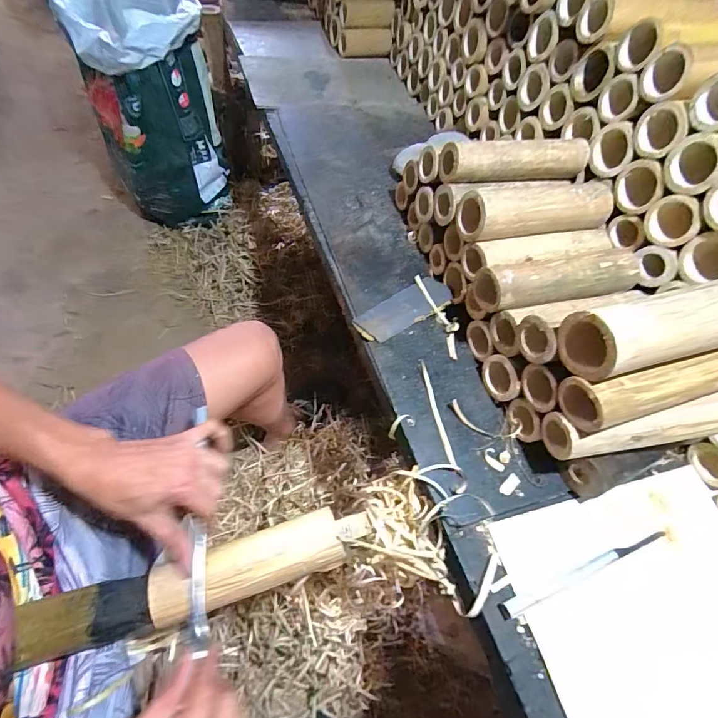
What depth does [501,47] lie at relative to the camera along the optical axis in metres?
0.595

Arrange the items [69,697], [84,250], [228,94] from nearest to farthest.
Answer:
[69,697] → [228,94] → [84,250]

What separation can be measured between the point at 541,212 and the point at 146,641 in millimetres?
695

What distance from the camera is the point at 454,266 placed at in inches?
20.33

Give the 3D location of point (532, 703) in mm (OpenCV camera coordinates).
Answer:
(135, 273, 353)

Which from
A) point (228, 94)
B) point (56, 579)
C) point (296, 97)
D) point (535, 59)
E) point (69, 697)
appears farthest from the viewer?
point (228, 94)

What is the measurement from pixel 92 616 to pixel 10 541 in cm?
12.3

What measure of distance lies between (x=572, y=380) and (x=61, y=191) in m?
1.759

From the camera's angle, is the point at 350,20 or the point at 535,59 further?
the point at 350,20

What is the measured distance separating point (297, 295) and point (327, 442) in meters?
0.414

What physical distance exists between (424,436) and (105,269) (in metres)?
1.195

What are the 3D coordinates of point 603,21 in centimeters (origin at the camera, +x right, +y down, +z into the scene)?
(27.8, -38.9, 44.7)

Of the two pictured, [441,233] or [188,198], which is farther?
[188,198]

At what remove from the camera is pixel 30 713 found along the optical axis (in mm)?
338

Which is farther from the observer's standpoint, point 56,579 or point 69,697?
point 56,579

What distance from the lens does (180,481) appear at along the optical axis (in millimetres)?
352

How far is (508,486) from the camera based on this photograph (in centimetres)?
43.1

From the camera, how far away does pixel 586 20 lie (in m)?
0.463

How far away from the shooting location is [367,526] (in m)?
0.418

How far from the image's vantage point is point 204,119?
1005 mm

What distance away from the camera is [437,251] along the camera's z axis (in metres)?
0.549

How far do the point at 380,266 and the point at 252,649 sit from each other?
70.2cm

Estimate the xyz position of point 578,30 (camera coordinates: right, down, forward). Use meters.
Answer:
(0.262, -0.400, 0.470)
